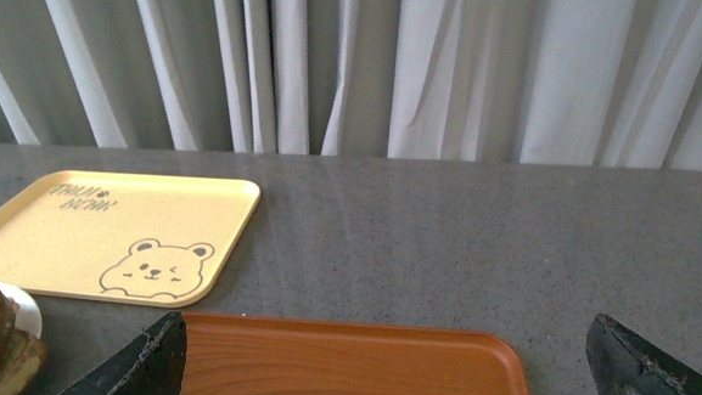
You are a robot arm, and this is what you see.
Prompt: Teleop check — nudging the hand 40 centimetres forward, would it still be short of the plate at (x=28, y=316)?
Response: No

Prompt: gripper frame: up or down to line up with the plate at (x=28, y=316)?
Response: Down

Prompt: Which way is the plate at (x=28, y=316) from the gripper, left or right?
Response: left

